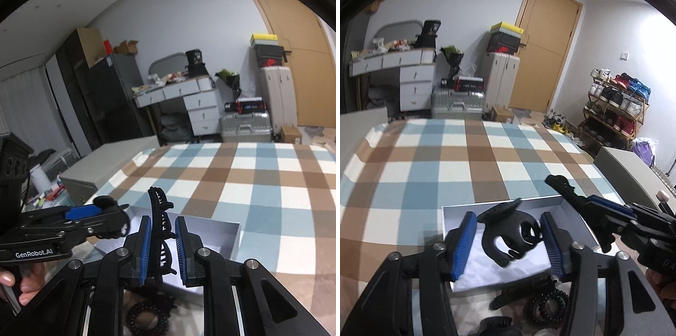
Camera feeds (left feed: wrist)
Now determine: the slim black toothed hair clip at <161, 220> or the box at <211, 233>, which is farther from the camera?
box
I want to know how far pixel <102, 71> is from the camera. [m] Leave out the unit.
1.72
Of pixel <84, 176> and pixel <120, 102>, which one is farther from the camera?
pixel <120, 102>
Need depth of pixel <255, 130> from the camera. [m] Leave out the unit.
1.21
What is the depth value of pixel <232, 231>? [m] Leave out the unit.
0.18
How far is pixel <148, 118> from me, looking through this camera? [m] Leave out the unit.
2.12
